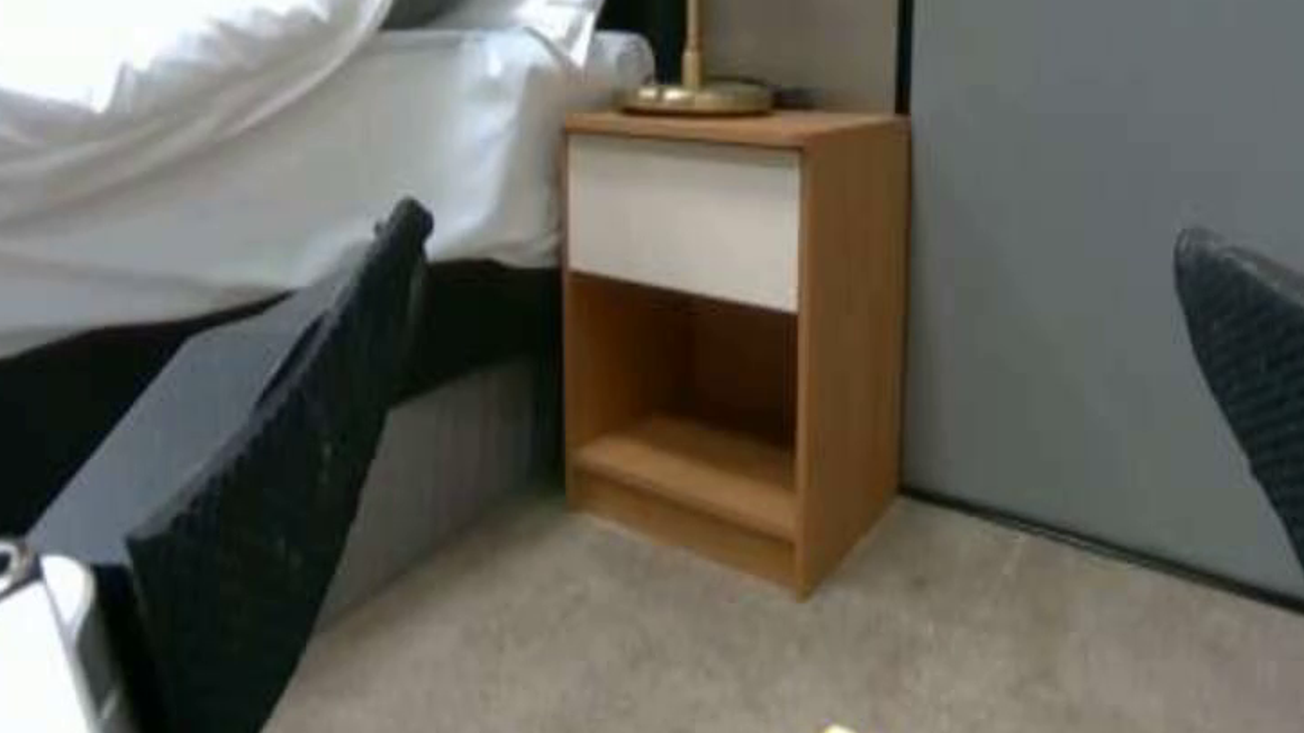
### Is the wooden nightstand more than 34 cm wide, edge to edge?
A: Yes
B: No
A

